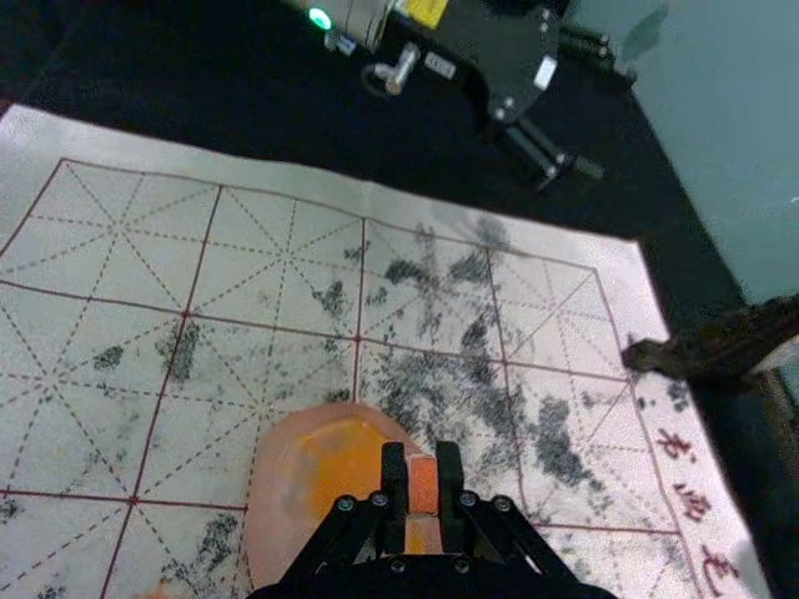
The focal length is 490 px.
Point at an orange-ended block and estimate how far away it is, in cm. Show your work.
Pixel: (422, 467)
Opposite edges: (423, 456), (423, 513)
Apparent size = 513 − 456 = 57 px
Real size ≈ 1.7 cm
Distance from the camera = focal length × real size / apparent size = 490 × 1.7 / 57 = 14.6 cm
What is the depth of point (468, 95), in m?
0.285
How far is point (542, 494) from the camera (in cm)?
27.8
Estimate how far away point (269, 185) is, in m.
0.346
